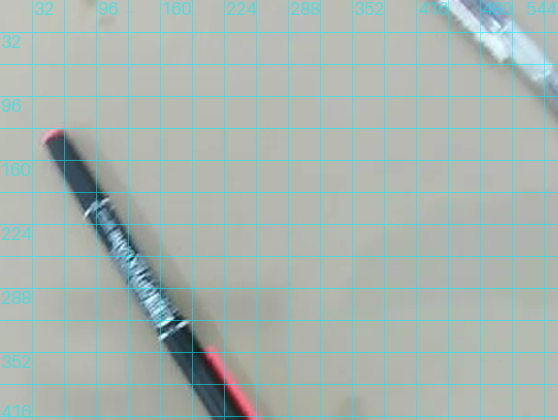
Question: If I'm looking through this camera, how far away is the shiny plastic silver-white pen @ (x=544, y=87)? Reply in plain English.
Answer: 9.2 inches.

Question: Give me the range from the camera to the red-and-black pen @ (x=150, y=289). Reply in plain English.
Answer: Approximately 8.9 inches.

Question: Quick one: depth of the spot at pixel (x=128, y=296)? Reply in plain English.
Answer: 9.2 inches.

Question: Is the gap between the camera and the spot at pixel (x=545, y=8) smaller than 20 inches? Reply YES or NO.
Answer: YES.

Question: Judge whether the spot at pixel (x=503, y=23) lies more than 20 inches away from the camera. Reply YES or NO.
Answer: NO.

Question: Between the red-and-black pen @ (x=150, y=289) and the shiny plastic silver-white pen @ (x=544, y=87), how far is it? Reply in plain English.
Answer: Just about 6.3 inches.

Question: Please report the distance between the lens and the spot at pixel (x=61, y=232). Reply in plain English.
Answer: Somewhere near 9.4 inches.

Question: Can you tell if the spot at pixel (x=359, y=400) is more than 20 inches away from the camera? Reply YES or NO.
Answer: NO.

